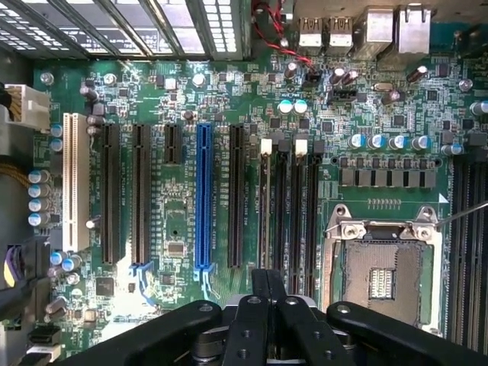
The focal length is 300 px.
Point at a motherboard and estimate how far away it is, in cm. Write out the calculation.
Location: (199, 174)
Edges: (45, 209), (451, 195)
Size in pixels = sqrt((451 - 45)**2 + (209 - 195)**2) = 406 px
Physical size ~ 26.5 cm
Depth = focal length * physical size / size in pixels = 300 * 26.5 / 406 = 19.6 cm
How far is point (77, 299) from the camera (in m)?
0.200
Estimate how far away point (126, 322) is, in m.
0.200
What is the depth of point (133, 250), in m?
0.192
